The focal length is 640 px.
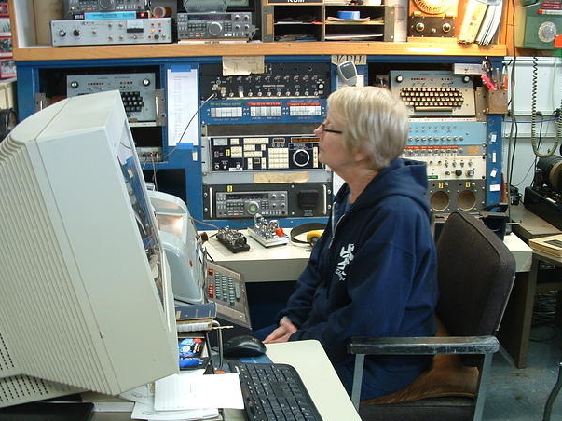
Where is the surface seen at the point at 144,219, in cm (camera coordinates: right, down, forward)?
(-24, 2, 111)

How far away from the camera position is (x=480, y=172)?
305 centimetres

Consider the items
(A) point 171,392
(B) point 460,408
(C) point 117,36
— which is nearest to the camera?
(A) point 171,392

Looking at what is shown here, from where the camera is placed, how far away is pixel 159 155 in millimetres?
2906

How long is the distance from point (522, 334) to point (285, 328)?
1.41 m

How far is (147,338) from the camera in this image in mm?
945

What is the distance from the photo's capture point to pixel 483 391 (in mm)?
1724

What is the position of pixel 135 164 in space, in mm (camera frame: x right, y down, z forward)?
(-276, -87, 1208)

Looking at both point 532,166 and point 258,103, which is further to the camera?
point 532,166

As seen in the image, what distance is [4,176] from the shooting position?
87cm

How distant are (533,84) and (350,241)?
2.48 metres

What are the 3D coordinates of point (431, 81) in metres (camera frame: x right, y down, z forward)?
(0.72, -0.62, 3.06)

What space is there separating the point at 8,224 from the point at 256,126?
6.85 ft

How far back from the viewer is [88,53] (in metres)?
2.76

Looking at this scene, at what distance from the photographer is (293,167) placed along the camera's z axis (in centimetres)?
294

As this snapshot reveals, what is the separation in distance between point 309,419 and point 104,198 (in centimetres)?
61

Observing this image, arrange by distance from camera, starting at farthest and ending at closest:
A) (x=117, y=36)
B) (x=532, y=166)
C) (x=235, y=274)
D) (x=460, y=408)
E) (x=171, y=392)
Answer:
(x=532, y=166) > (x=117, y=36) > (x=235, y=274) > (x=460, y=408) > (x=171, y=392)

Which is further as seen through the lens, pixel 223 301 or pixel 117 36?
pixel 117 36

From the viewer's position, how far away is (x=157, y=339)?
3.12 ft

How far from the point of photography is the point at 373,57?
2.91 metres

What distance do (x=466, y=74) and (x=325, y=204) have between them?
0.91 metres

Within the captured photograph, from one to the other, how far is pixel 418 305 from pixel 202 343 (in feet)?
2.18
